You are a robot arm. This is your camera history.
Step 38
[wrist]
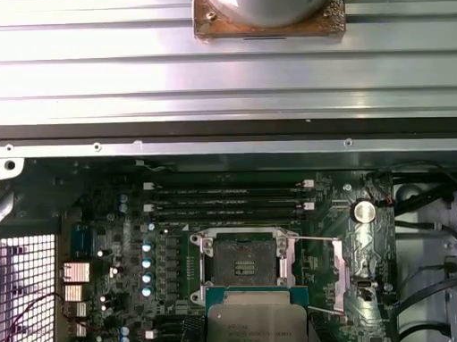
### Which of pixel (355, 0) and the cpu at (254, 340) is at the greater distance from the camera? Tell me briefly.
Farther: pixel (355, 0)

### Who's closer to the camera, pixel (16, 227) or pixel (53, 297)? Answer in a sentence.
The closer one is pixel (16, 227).

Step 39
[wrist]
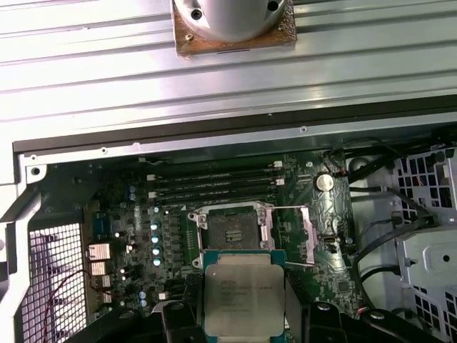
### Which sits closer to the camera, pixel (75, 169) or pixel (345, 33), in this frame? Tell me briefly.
Pixel (75, 169), I think.

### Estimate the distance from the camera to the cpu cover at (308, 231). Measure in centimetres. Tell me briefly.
About 28.5 cm from the camera.

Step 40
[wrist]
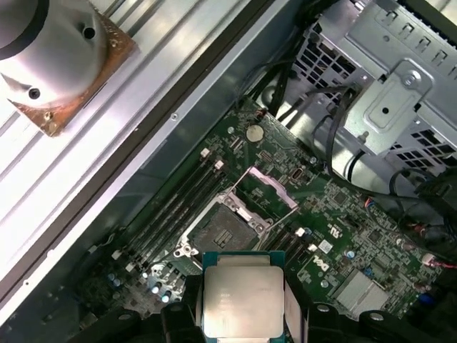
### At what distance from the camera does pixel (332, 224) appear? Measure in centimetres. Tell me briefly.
About 32.3 cm.

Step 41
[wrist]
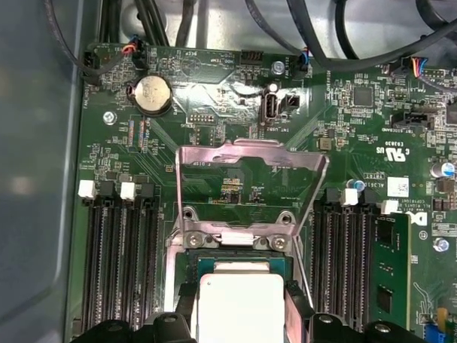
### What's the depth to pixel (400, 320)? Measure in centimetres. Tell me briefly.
Close to 14.1 cm.

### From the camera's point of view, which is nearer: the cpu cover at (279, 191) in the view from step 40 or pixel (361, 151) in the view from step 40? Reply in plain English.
Should be the cpu cover at (279, 191) in the view from step 40.

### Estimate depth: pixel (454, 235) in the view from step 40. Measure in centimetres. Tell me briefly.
Around 26.4 cm.

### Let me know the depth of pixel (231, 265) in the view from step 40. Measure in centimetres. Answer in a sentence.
I'd estimate 15.3 cm.

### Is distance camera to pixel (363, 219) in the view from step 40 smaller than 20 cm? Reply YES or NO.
NO

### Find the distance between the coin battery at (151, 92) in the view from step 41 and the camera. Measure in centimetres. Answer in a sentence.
It's 16.4 cm away.

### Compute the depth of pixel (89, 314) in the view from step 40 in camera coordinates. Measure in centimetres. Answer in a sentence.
I'd estimate 29.4 cm.

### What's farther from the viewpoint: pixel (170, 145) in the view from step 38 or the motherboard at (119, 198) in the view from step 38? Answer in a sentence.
The motherboard at (119, 198) in the view from step 38 is the farther one.

